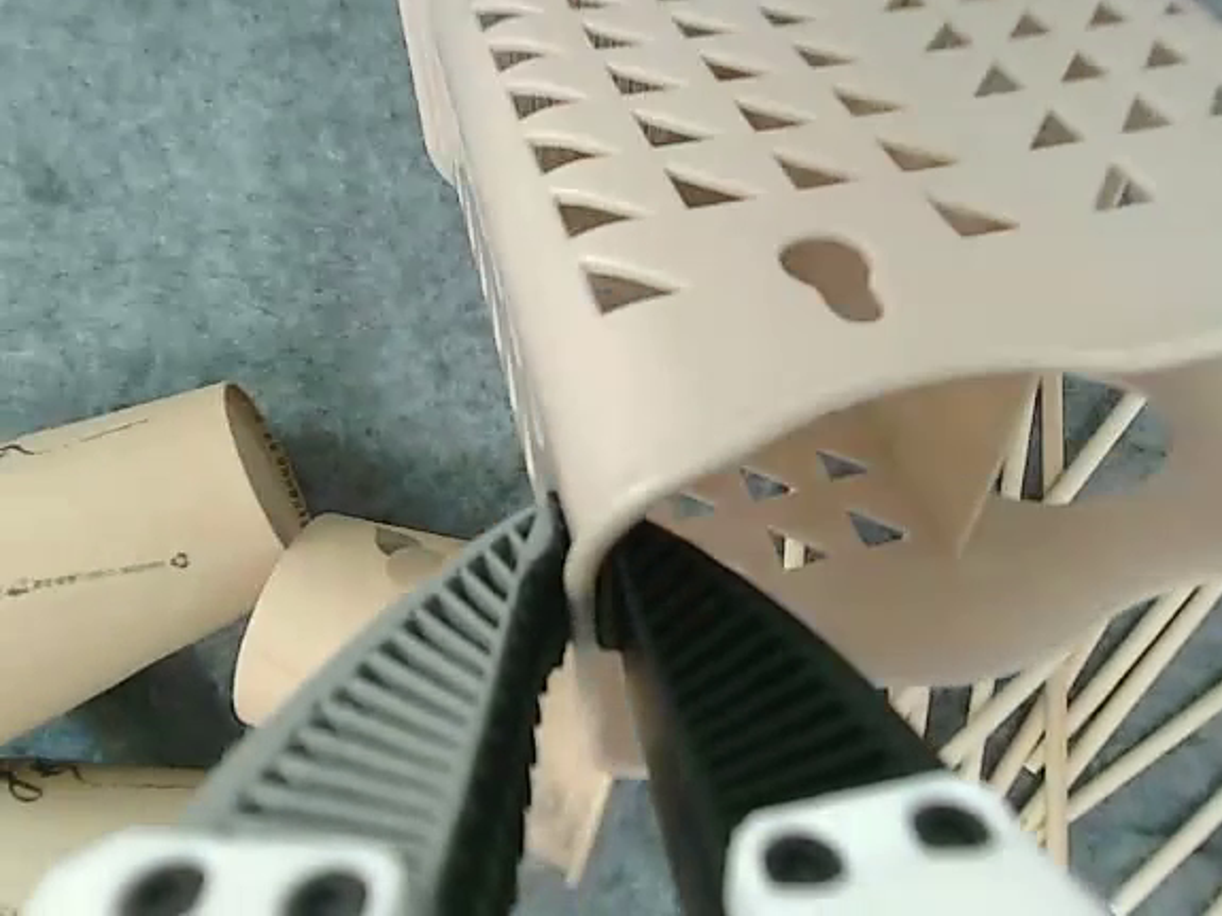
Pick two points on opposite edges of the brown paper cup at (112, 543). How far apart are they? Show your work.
Actual size ≈ 5.5 cm
Opposite edges: (54, 429), (169, 652)
Size in the image = √((169 − 54)² + (652 − 429)²) = 251 px
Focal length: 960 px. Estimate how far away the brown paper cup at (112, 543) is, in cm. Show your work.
Depth = focal length × actual size ÷ size in the image = 960 × 5.5 ÷ 251 = 21.0 cm
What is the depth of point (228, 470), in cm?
20.8
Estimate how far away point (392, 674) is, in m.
0.093
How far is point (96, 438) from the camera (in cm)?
20.8
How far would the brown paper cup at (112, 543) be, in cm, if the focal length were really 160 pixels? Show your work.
Depth = focal length × actual size ÷ size in the image = 160 × 5.5 ÷ 251 = 3.5 cm
